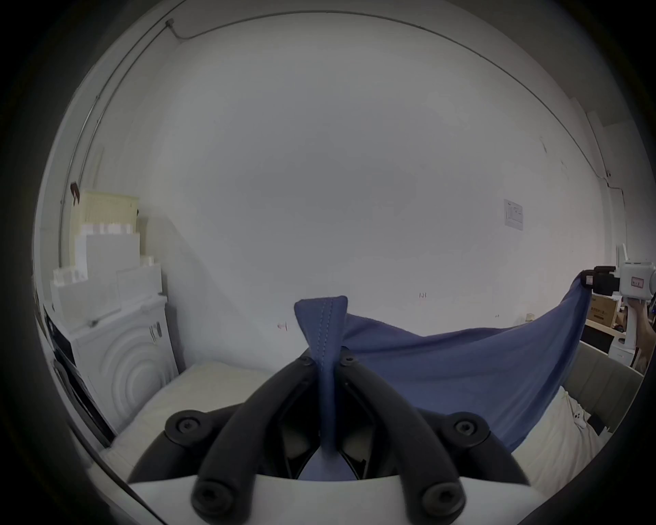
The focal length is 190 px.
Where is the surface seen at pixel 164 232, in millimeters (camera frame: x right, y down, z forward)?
(-900, -170, 807)

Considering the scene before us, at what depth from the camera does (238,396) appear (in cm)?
62.2

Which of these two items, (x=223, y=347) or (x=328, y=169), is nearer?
(x=328, y=169)

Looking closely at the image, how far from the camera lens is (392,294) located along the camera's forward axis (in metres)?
0.847

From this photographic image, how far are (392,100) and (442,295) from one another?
1.052 m

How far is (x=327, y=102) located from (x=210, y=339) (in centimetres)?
135.6

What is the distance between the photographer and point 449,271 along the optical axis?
844 millimetres

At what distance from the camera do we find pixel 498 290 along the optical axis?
2.831ft

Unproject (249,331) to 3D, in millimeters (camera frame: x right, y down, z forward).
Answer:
(-383, 332, 854)

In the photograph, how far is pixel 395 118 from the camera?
0.761 metres

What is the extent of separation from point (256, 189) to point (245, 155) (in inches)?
7.52

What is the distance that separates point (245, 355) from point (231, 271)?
17.20 inches

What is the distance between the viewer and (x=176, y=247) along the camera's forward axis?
815mm

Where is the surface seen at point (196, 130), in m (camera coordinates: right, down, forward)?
(-0.735, -0.742, 0.748)

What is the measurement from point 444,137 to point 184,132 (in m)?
1.460

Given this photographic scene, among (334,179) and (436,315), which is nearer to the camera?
(334,179)

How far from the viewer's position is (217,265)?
82.4 cm

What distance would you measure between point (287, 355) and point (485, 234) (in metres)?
1.224

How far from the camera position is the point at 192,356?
866mm

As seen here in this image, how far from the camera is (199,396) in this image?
0.546 meters
